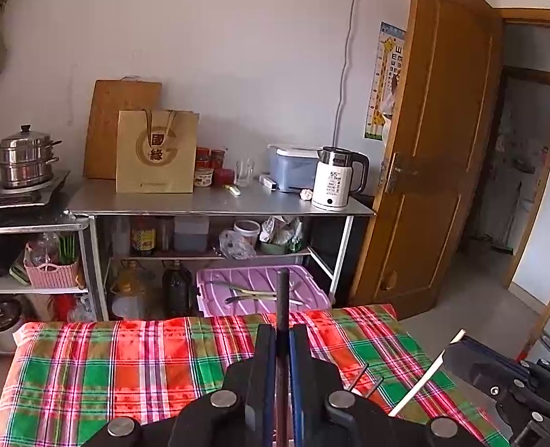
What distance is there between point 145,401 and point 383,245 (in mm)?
1304

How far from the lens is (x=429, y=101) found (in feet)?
4.21

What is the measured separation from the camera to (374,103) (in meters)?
1.69

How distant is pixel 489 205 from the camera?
10.345 feet

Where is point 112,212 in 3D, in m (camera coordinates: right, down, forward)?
(-0.540, -0.045, 1.009)

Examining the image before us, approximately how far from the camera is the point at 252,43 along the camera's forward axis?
137.5 centimetres

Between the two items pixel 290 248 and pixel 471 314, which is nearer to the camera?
pixel 290 248

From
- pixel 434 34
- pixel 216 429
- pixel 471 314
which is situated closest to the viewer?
pixel 216 429

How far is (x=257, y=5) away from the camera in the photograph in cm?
130.5

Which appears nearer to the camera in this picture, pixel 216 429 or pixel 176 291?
pixel 216 429

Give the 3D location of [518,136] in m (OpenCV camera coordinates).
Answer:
(2.751, -1.056, 2.927)

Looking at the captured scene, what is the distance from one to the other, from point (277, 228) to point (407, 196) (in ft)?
2.08

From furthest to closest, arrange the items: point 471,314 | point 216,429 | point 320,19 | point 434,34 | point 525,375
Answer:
point 471,314 > point 320,19 > point 434,34 > point 525,375 > point 216,429

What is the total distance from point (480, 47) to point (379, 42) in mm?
555

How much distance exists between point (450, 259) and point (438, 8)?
1.46 m

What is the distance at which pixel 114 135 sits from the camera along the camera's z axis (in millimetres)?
1281

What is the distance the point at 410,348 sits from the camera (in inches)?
23.49

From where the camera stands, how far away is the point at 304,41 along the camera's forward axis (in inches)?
56.63

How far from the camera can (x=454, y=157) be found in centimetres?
150.1

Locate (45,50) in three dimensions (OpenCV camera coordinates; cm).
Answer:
(-101.5, -78.8, 105.8)

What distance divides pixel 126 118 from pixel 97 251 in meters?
0.49

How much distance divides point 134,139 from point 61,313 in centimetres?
83.3

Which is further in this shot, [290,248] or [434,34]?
[290,248]
